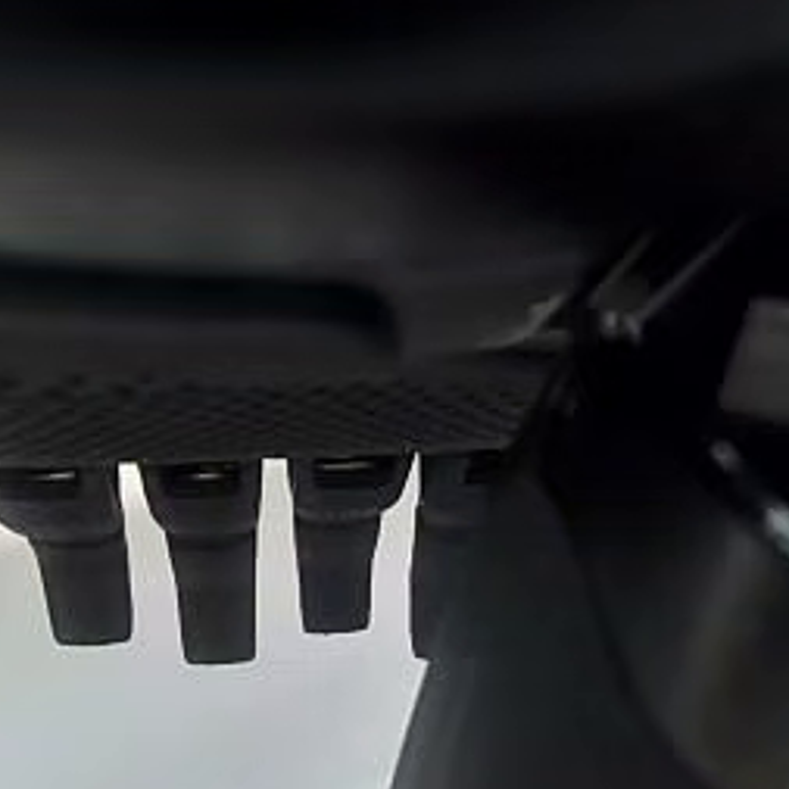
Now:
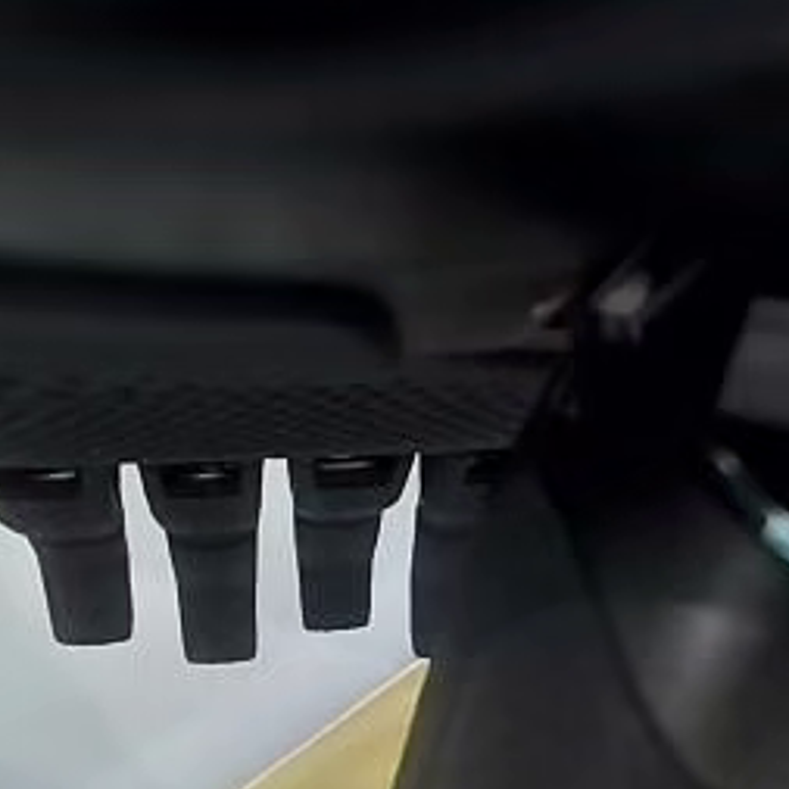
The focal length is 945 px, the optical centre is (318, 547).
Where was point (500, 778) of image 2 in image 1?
on the gripper
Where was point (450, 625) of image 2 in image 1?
on the gripper
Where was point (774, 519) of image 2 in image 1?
on the gripper
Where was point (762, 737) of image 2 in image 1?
on the gripper
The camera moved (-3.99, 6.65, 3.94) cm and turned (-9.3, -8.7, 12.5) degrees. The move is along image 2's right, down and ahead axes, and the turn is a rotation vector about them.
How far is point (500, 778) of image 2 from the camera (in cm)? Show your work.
Same point in image 1: it moves with the camera, so can't triangulate
Estimated depth: about 6.6 cm
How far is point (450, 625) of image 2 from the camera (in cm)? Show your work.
Same point in image 1: it moves with the camera, so can't triangulate
Estimated depth: about 7.2 cm
